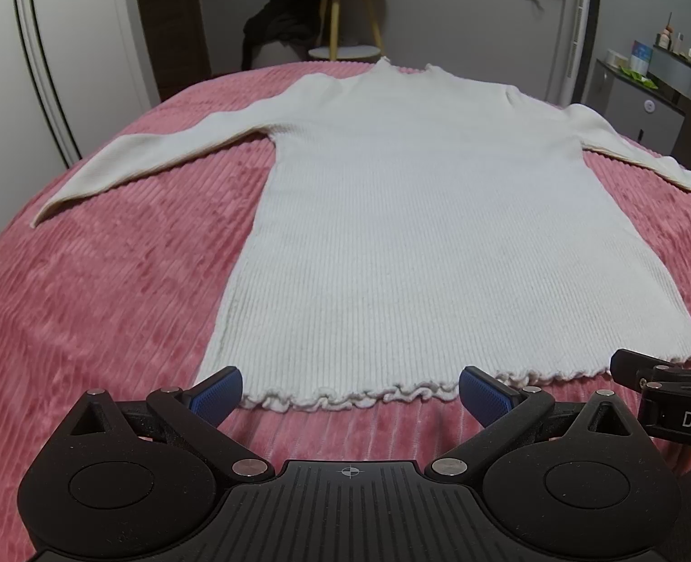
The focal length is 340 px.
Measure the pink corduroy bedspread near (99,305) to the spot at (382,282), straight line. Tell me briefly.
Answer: I get 237 mm.
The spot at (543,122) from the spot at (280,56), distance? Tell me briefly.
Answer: Around 1616 mm, point to point.
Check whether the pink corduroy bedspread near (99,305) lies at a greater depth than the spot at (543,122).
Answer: Nope.
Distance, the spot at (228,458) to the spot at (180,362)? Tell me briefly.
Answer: Approximately 164 mm.
